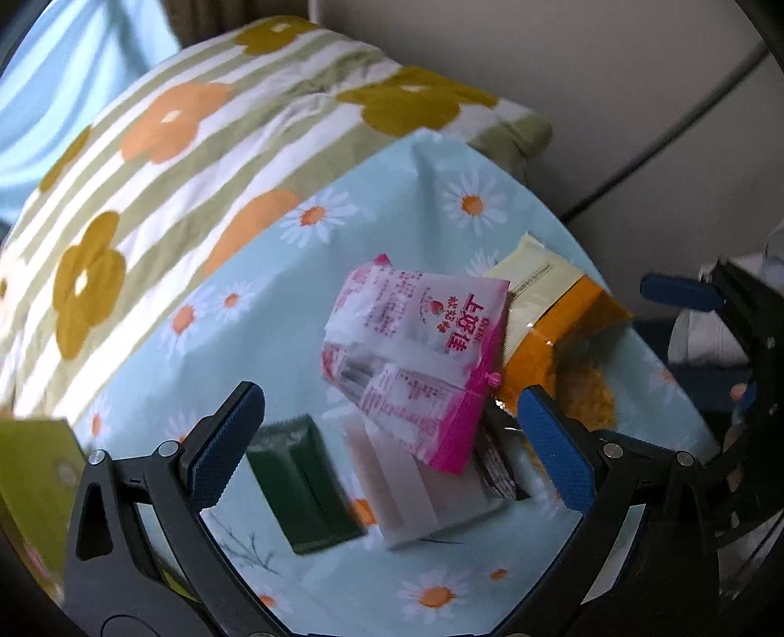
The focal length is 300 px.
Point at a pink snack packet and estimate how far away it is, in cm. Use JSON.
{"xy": [412, 343], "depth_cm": 13.6}
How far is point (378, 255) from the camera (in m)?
0.208
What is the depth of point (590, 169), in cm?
50.2
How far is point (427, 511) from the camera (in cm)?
13.4
